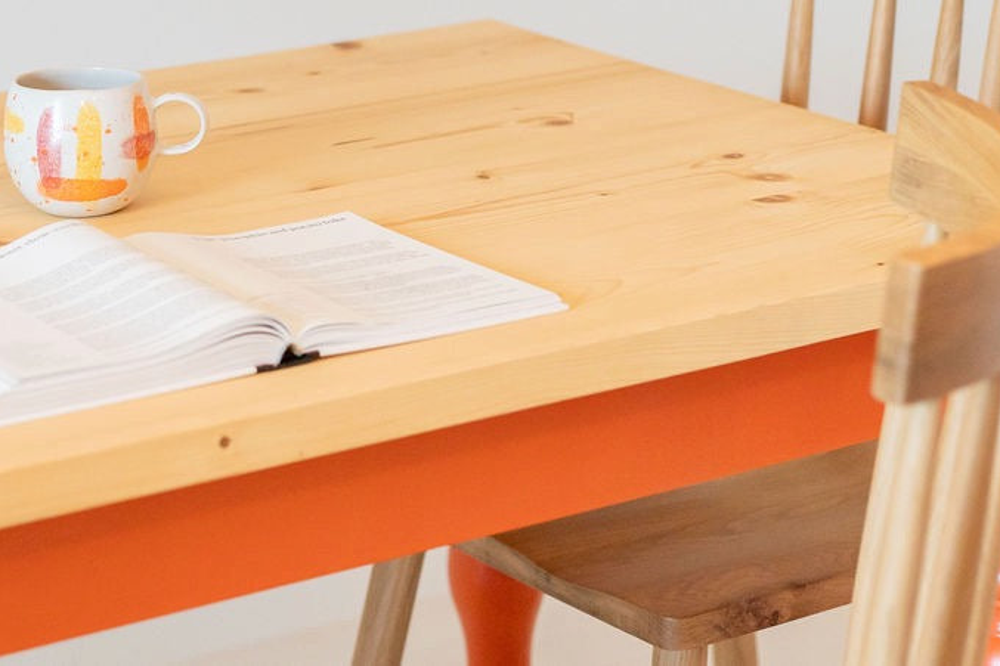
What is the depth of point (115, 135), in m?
2.649
